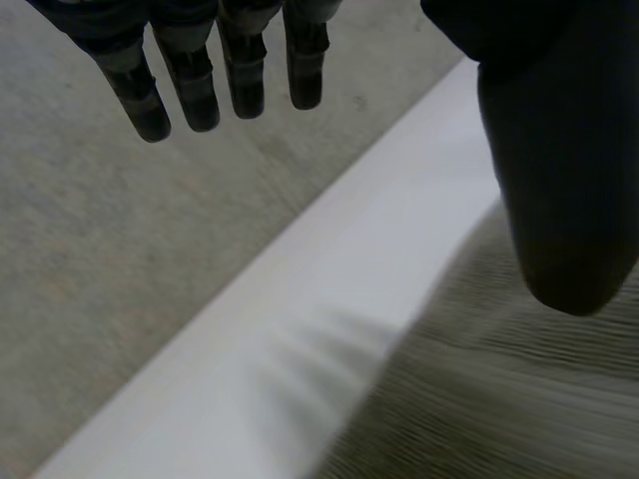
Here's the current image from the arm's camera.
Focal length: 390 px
Guess how far the point at (172, 272) is from the lens. -> 53.3 centimetres
dist the point at (224, 323) to the point at (219, 199)? -> 18.4 centimetres
I need to know which of the point at (62, 68) and the point at (231, 155) is farther from the camera. -> The point at (231, 155)
Would you say the point at (132, 264) lies more than 100 centimetres from where the camera is? -> No
depth of the point at (219, 199) -> 56.0 centimetres
Please give distance of the point at (11, 252) from the point at (62, 68). -> 22.6 centimetres
